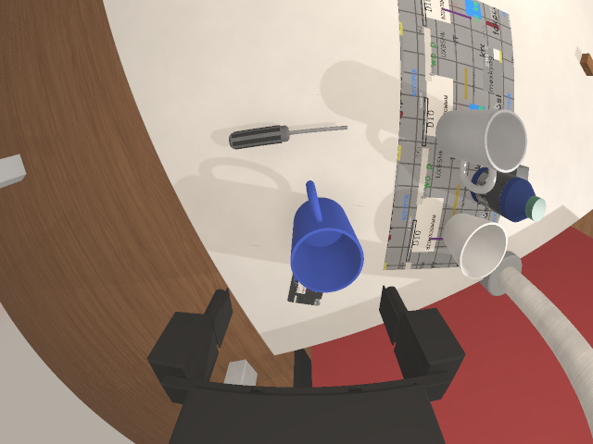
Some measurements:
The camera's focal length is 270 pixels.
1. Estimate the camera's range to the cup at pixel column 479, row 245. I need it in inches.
around 13.8 in
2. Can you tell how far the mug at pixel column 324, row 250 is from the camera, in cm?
around 37.0 cm
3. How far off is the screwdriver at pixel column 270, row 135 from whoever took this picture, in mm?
around 311 mm
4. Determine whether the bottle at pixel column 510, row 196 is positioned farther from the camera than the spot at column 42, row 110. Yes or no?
no
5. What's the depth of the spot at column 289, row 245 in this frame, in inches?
around 15.2 in
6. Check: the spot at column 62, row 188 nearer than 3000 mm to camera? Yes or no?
yes
